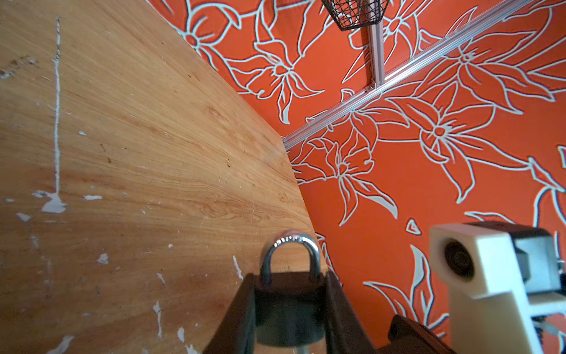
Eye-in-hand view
1. Q: distance between pixel (200,114) and the curved silver steel shackle seen at (289,239)? [cm]
30.5cm
2. From where the camera stands, is pixel (267,49) or the small dark-bodied padlock seen at (289,306) closer?
the small dark-bodied padlock seen at (289,306)
3. How much distance separates the camera from the curved silver steel shackle seen at (289,239)? [cm]
8.5cm
